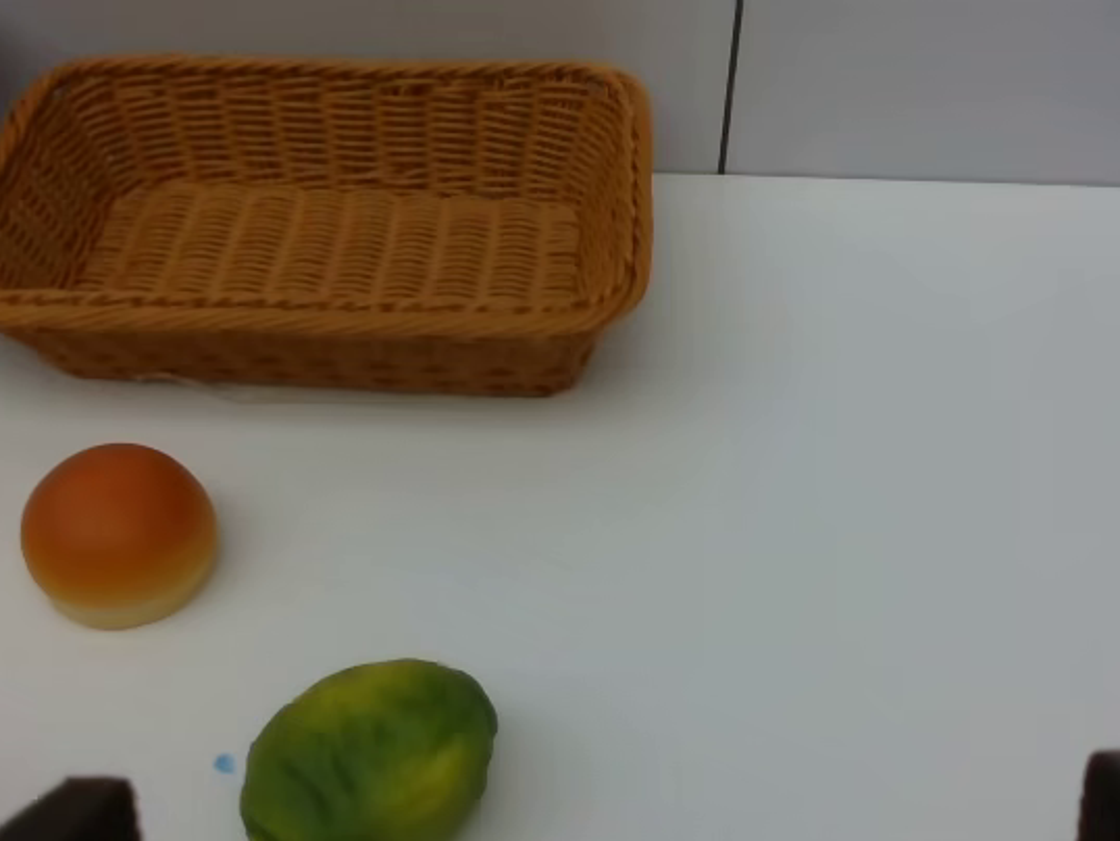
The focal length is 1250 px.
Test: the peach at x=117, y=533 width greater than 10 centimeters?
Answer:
No.
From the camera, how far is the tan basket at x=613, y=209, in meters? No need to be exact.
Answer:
Approx. 0.58 meters.
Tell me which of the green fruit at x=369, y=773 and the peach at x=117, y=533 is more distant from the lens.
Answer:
The peach.
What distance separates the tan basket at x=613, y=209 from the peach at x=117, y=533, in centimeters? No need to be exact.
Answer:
Approx. 27 centimeters.
